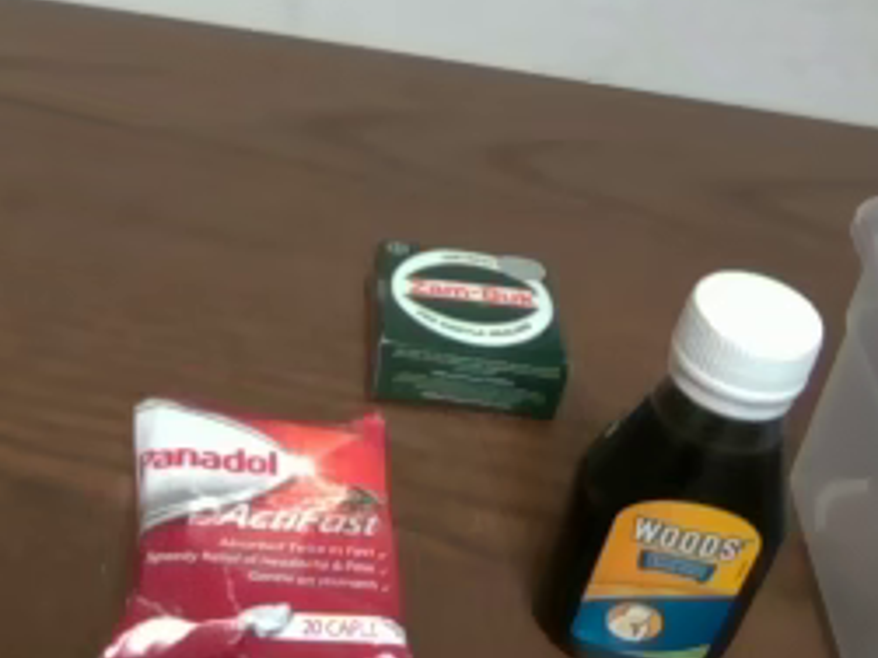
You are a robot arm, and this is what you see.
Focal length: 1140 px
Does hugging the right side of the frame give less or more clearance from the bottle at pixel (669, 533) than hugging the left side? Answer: less
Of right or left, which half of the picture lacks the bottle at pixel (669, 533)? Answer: left
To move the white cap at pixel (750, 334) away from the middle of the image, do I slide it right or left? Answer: right
